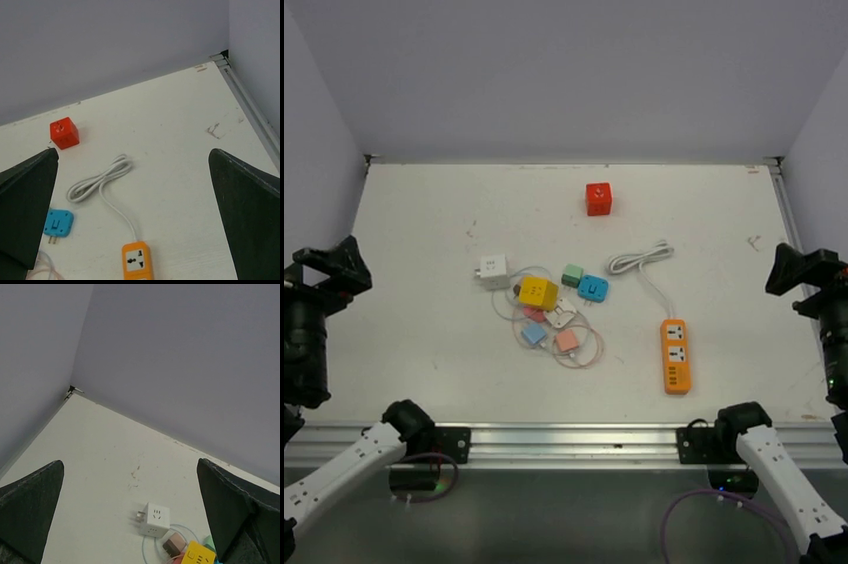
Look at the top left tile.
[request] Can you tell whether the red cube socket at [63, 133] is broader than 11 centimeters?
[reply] No
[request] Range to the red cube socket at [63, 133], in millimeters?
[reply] 702 millimeters, roughly.
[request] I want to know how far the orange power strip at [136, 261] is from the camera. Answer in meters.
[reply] Maybe 0.480 meters.
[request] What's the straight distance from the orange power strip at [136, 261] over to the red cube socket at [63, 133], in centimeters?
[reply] Roughly 37.2 centimeters.
